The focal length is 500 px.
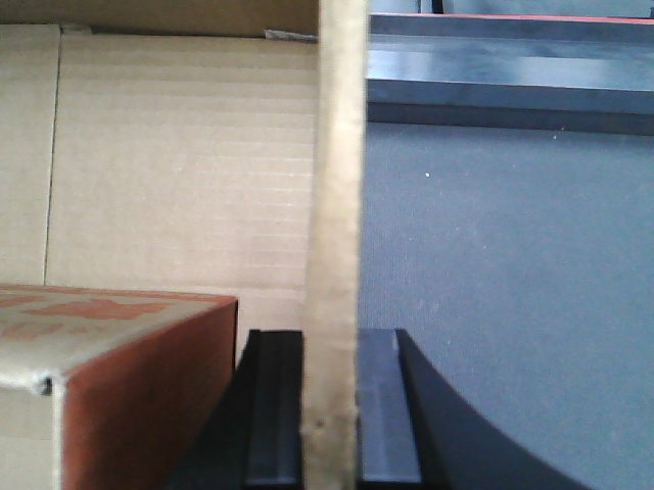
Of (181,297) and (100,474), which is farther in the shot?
(181,297)

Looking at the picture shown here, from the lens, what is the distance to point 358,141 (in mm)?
75

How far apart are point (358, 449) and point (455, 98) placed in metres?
0.734

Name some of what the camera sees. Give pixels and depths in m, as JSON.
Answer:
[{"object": "corrugated panel", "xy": [173, 153], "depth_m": 0.265}]

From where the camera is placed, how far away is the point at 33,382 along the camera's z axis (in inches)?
3.90

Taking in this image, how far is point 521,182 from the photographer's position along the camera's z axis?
696 mm

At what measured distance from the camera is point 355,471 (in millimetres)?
74

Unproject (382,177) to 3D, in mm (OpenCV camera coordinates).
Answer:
(76, -72, 705)

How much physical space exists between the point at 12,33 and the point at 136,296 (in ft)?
0.544

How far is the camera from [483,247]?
2.024 feet

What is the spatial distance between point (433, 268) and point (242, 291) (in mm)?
378

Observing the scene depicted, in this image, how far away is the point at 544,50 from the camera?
2.896ft

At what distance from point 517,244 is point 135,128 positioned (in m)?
0.490

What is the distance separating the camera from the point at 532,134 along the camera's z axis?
30.10 inches

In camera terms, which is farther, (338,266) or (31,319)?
(31,319)

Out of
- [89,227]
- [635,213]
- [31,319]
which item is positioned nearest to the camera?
[31,319]

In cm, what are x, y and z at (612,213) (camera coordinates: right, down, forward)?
(36.2, -1.9, 65.2)

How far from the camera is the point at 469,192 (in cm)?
68.3
